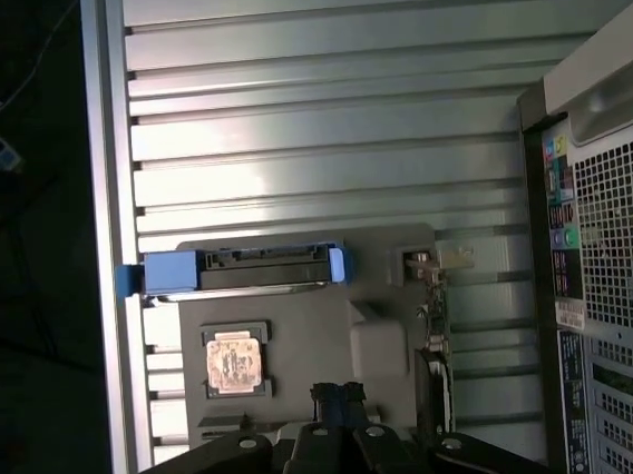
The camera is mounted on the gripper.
the surface at (x=411, y=58) or the surface at (x=565, y=96) farther away = The surface at (x=411, y=58)
the surface at (x=604, y=181) or the surface at (x=86, y=155) farther away = The surface at (x=86, y=155)
the surface at (x=157, y=205) or the surface at (x=78, y=70) farther away = The surface at (x=78, y=70)
the surface at (x=269, y=169) depth from viewpoint = 37.8cm
true distance the surface at (x=565, y=96) to the surface at (x=86, y=155) = 123.5cm
